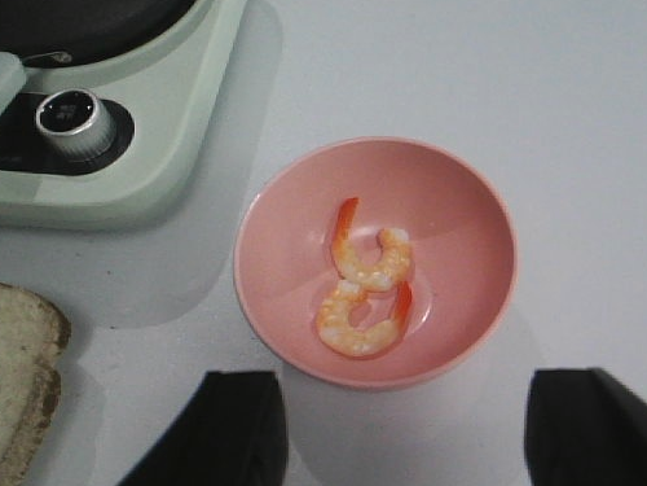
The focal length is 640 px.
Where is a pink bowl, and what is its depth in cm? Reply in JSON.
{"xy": [416, 188], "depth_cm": 35.0}
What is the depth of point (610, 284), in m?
0.359
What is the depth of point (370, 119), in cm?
42.3
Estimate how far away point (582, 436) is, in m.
0.095
